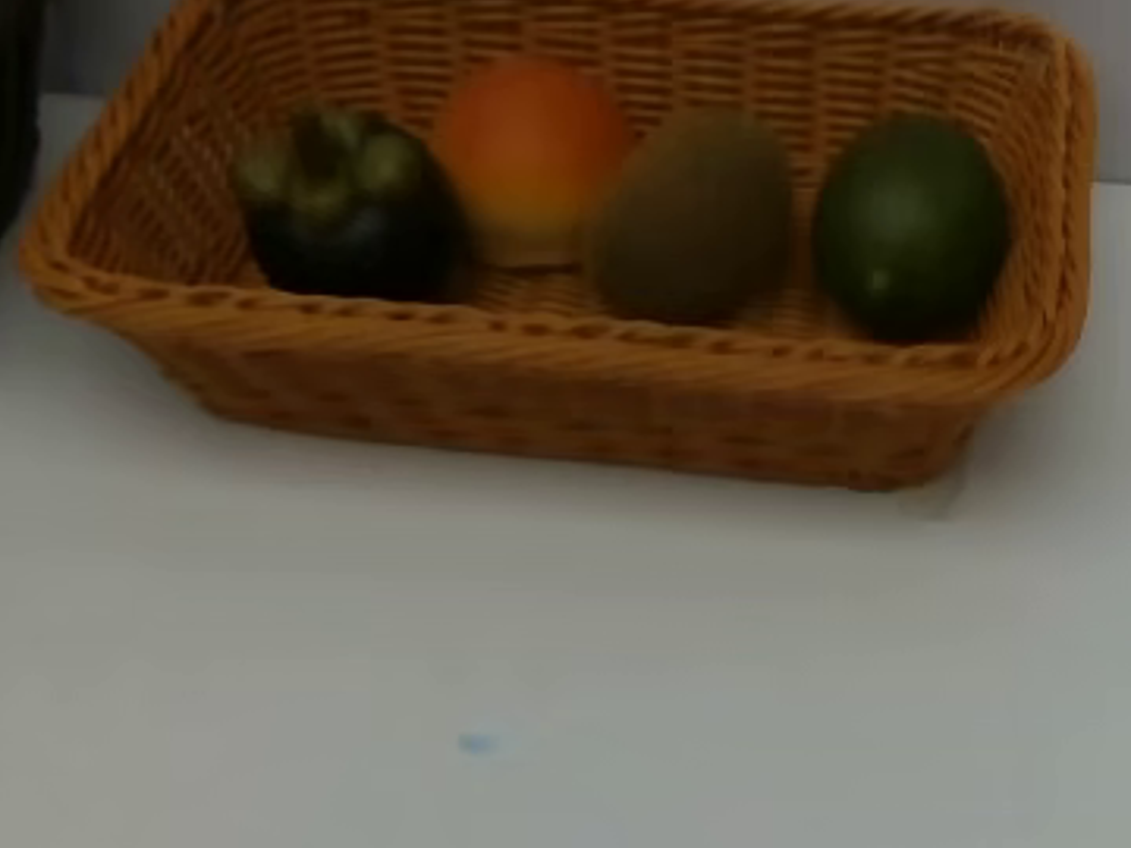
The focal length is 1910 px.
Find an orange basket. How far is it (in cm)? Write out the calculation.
Pixel: (526, 372)
Edge pixels: (60, 178), (1084, 262)
Size in pixels = √((1084 - 60)² + (262 - 178)²) = 1027 px
Real size ≈ 29.4 cm
Distance from the camera = focal length · real size / size in pixels = 1910 · 29.4 / 1027 = 54.7 cm
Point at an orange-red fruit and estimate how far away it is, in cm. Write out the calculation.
Pixel: (532, 146)
Edge pixels: (479, 249), (567, 68)
Size in pixels = √((567 - 479)² + (249 - 68)²) = 201 px
Real size ≈ 6.5 cm
Distance from the camera = focal length · real size / size in pixels = 1910 · 6.5 / 201 = 61.8 cm
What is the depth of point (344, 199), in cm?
56.3
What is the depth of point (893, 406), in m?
0.517
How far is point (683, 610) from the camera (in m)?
0.539
